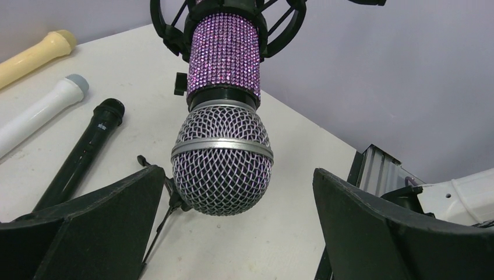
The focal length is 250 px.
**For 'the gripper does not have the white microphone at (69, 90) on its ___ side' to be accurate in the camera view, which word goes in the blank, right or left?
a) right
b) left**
a)

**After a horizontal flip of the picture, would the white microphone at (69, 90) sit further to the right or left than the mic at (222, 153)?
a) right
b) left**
a)

